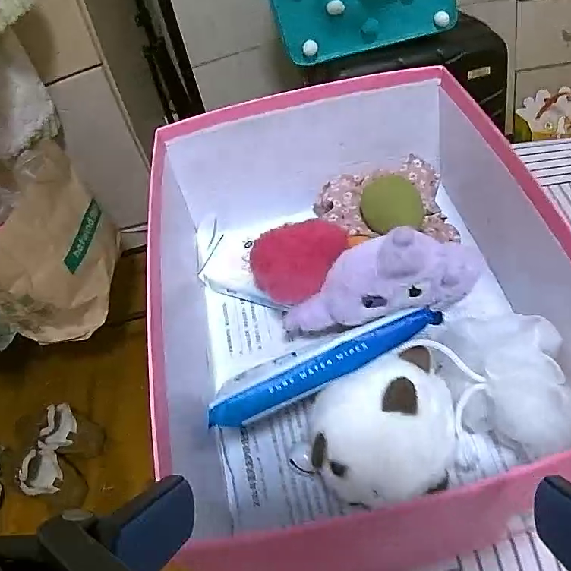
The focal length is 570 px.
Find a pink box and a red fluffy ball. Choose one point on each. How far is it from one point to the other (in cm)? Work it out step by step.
Pink box: at (431, 534), depth ≈ 22.4 cm
Red fluffy ball: at (294, 257), depth ≈ 33.0 cm
Difference in the image plane ≈ 14.7 cm
Depth difference = 33.0 − 22.4 = 10.6 cm
Straight-line distance = √(difference in the image plane² + depth difference²) = √(14.7² + 10.6²) = 18.1 cm
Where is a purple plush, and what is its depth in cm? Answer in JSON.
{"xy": [390, 277], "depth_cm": 29.3}
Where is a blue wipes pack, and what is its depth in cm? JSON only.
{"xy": [324, 367], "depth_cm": 27.1}
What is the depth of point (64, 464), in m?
1.025
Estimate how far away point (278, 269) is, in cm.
33.2
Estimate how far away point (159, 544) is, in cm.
10.9
